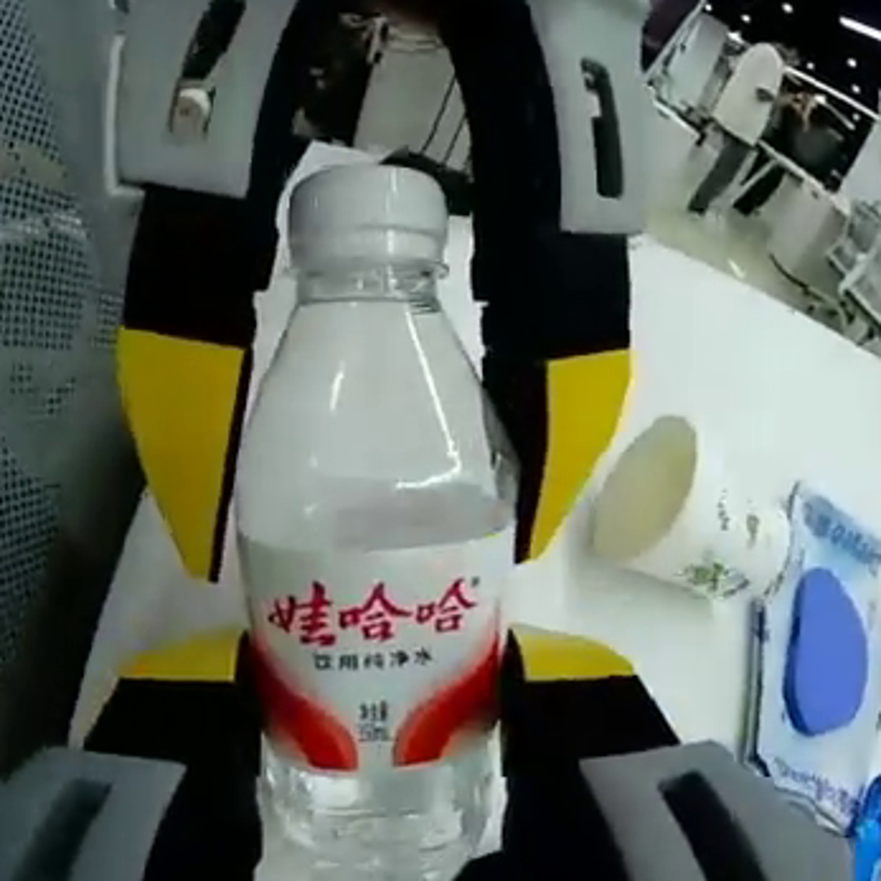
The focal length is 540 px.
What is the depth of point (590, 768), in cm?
5.5
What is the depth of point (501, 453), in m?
0.096
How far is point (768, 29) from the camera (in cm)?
352.6
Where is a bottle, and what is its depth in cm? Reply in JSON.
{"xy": [377, 468], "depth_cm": 8.4}
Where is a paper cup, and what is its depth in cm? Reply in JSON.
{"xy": [676, 519], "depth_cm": 17.6}
